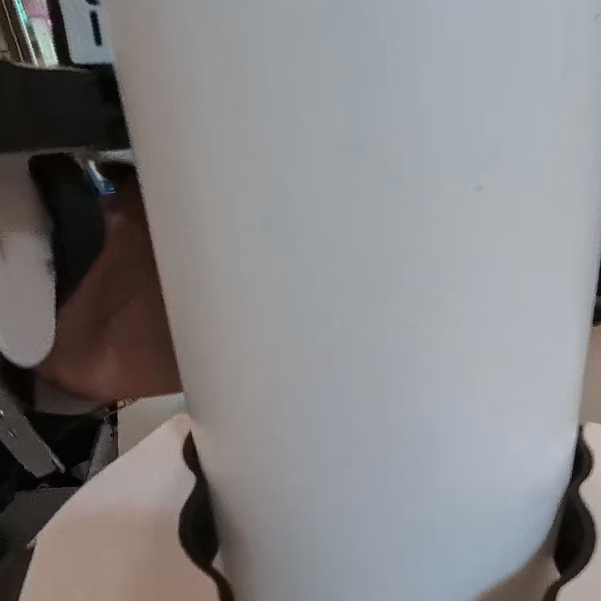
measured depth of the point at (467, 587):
9 centimetres
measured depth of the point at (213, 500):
11 centimetres
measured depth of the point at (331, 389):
8 centimetres
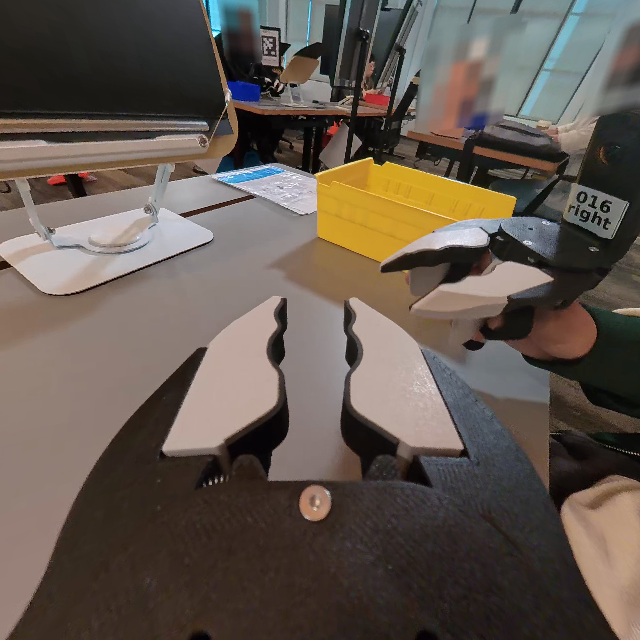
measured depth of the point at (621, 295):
200 centimetres
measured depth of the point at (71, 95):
24 centimetres
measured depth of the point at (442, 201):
51 centimetres
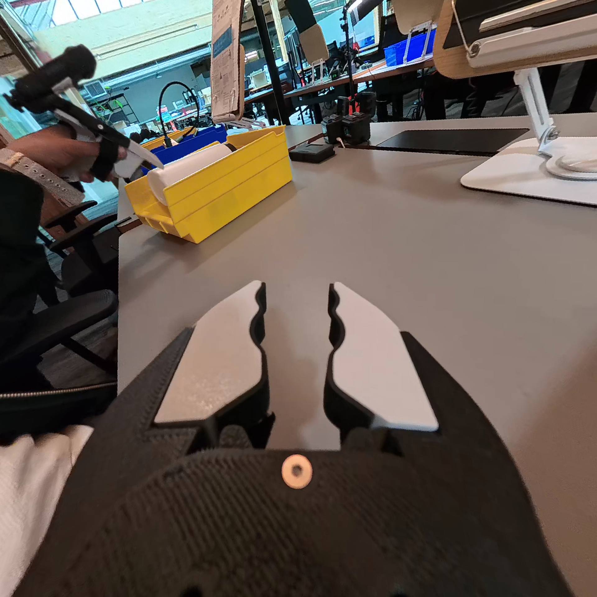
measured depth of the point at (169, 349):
8 centimetres
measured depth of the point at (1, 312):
32 centimetres
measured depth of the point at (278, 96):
143 centimetres
